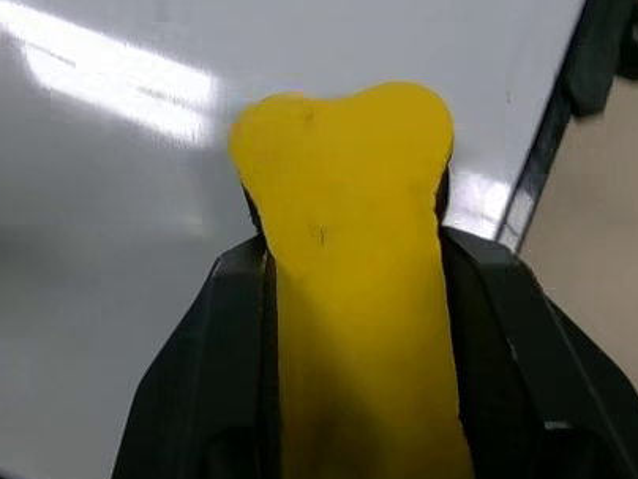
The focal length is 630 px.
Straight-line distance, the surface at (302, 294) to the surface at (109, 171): 5.2 cm.
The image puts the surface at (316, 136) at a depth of 9.7 cm.
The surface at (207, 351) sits 7.0 cm from the camera.
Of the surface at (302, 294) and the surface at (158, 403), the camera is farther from the surface at (302, 294).
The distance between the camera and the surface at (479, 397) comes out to 7.7 cm.
